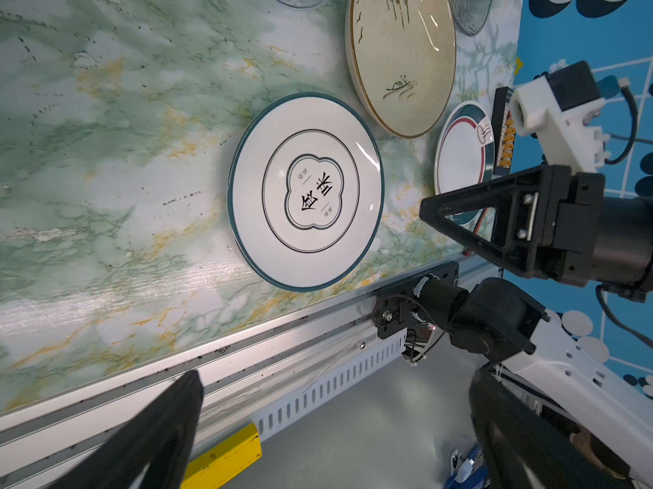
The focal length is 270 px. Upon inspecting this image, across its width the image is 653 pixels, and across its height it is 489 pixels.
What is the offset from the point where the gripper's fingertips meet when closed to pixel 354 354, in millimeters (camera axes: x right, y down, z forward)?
(37, 93, 282)

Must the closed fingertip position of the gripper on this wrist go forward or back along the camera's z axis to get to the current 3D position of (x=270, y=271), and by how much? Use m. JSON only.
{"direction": "forward", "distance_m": 0.166}

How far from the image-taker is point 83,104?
0.565 feet

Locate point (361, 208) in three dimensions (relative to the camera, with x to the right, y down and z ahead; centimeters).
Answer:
(4.4, -4.3, 33.3)

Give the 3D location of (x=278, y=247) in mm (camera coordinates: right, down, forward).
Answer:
(-47, 2, 272)

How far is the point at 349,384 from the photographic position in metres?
0.39

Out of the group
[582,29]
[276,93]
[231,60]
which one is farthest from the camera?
[582,29]

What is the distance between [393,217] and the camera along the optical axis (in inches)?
14.90

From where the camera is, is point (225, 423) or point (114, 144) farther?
point (225, 423)

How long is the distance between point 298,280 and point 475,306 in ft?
0.73

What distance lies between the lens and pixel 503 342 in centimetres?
31.0

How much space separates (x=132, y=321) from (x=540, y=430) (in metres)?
0.25

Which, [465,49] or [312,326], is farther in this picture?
[465,49]

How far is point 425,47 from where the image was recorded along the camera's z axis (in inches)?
13.34

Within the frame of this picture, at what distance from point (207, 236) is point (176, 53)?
0.13 meters

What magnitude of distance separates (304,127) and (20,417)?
11.35 inches

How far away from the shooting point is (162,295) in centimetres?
22.4

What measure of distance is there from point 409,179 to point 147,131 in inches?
12.30

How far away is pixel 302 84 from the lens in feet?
0.85

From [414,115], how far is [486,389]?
33.0cm

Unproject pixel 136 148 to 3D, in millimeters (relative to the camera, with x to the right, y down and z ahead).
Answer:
(-135, -64, 193)

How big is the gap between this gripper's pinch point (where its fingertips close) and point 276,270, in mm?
181

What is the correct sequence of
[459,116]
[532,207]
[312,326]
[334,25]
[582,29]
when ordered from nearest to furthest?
[532,207]
[334,25]
[312,326]
[459,116]
[582,29]

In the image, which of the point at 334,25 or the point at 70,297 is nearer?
the point at 70,297

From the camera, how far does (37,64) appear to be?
15.7 cm

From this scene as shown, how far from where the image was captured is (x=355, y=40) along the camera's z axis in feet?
0.91

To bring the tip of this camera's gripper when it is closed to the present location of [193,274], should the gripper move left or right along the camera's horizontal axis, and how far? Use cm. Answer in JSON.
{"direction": "left", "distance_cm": 11.4}
